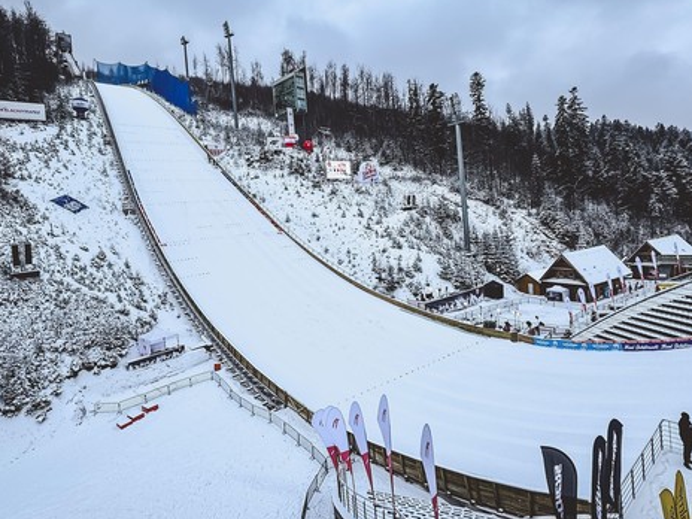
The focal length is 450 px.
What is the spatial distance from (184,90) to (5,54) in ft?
67.0

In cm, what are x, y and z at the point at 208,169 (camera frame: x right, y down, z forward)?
(-1284, -841, 4225)

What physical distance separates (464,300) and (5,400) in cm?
2566

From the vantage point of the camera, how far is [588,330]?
23720 millimetres

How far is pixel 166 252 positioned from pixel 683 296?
97.0 ft

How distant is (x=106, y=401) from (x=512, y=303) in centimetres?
2626

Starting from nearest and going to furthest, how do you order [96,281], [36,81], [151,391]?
[151,391]
[96,281]
[36,81]

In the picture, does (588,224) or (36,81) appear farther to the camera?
(588,224)

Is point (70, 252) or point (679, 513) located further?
point (70, 252)

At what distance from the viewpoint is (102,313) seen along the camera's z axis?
2112 centimetres

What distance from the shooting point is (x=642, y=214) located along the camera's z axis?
226 feet

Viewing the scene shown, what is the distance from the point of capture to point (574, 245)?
53719mm

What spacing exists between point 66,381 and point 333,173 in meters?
31.6

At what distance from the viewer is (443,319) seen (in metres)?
23.3

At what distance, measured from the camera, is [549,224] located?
55.2 meters

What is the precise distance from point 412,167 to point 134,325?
47.8 m

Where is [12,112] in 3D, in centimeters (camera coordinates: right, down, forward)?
(-2766, -1220, 3767)

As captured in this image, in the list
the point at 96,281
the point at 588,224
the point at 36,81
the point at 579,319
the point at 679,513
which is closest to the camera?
the point at 679,513

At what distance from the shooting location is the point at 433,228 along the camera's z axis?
4205 cm

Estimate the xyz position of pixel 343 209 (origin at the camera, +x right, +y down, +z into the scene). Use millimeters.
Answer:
(-211, -4514, 40889)

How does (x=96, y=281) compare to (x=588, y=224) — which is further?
(x=588, y=224)

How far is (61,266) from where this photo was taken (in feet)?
75.6

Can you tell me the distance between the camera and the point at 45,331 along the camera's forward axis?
19.0 m
